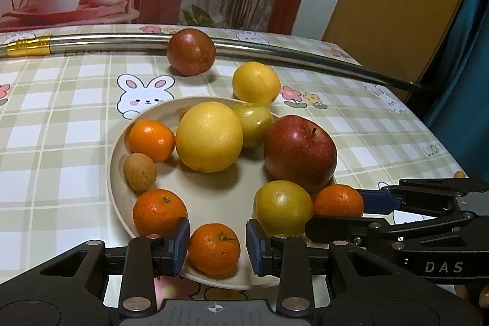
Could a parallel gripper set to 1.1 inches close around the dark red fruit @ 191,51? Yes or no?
no
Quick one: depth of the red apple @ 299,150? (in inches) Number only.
8
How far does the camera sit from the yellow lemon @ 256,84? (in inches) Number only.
12
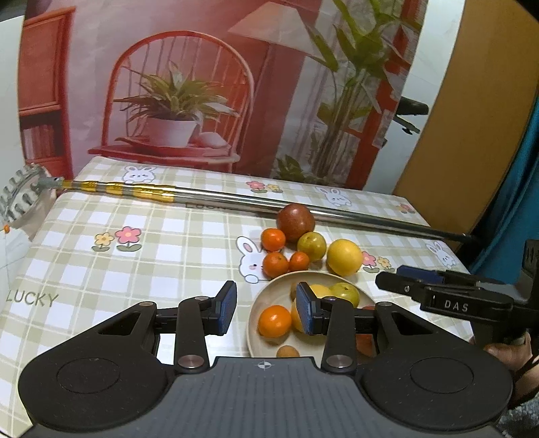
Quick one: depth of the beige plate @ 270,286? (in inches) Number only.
12
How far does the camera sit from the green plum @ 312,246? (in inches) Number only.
15
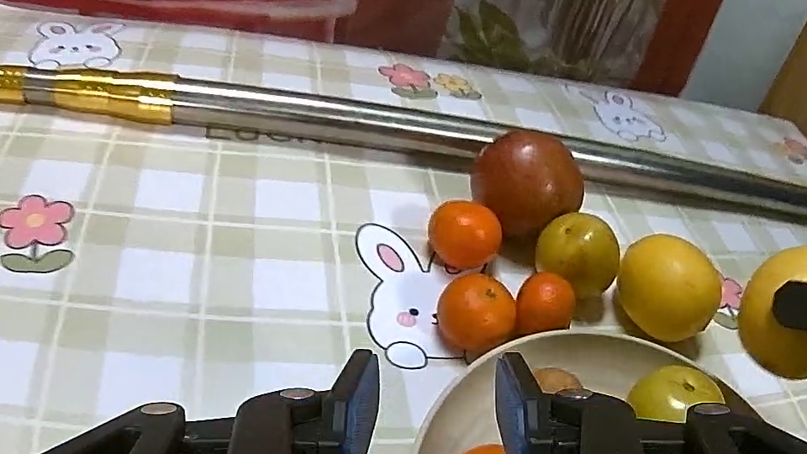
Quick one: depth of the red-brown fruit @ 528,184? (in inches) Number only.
13
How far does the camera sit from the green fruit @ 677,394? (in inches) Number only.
10
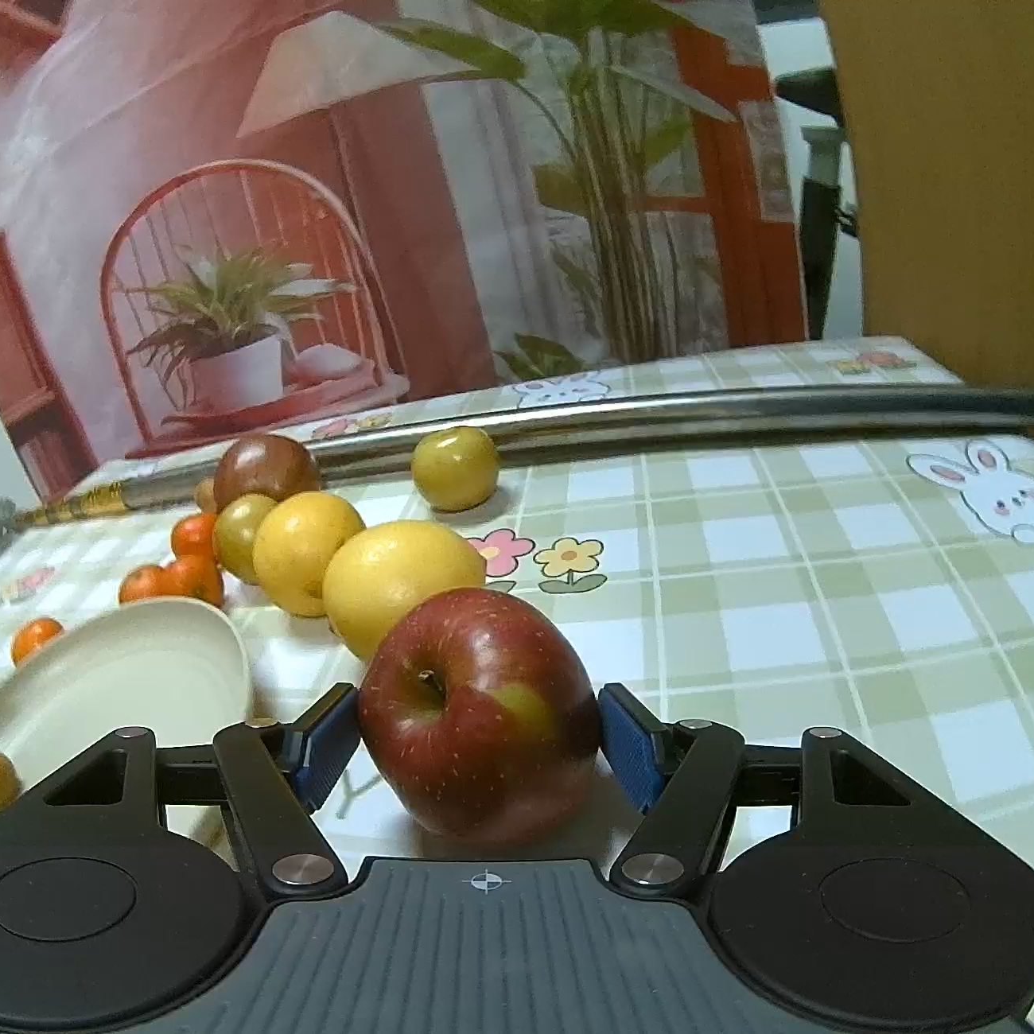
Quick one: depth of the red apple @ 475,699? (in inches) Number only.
4
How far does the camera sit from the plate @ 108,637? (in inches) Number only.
10
